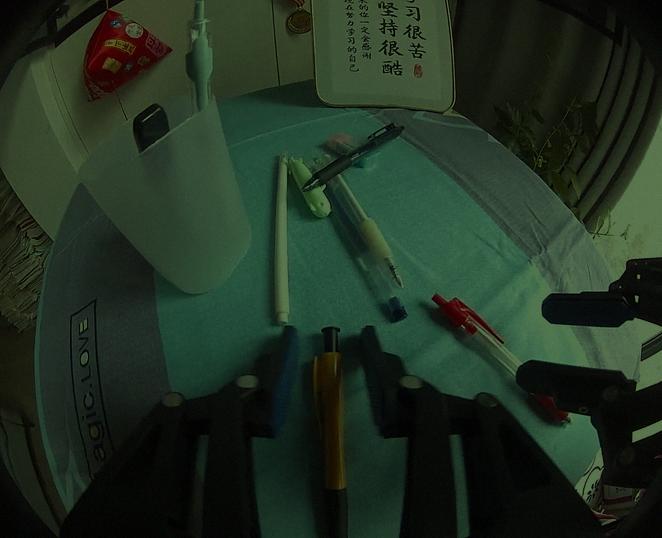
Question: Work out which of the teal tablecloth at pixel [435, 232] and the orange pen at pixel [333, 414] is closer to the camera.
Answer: The orange pen.

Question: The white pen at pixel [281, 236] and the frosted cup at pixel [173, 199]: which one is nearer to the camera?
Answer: The frosted cup.

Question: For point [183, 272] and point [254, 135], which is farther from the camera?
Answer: Point [254, 135].

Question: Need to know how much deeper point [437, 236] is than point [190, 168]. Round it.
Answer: ~8 cm.

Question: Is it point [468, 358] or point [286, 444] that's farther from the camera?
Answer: Point [468, 358].

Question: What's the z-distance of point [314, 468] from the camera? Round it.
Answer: ~9 cm.

